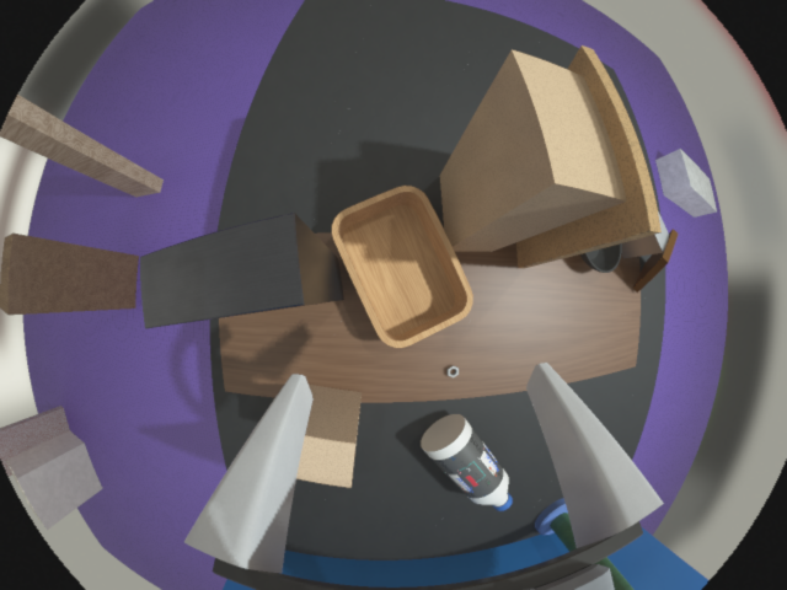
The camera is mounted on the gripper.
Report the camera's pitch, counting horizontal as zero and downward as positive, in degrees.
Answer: 86 deg.
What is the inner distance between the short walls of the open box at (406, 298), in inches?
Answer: 5 in.
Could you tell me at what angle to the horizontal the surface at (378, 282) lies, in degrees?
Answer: 0 deg.
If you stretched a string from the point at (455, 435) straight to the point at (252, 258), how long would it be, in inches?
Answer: 10 in.
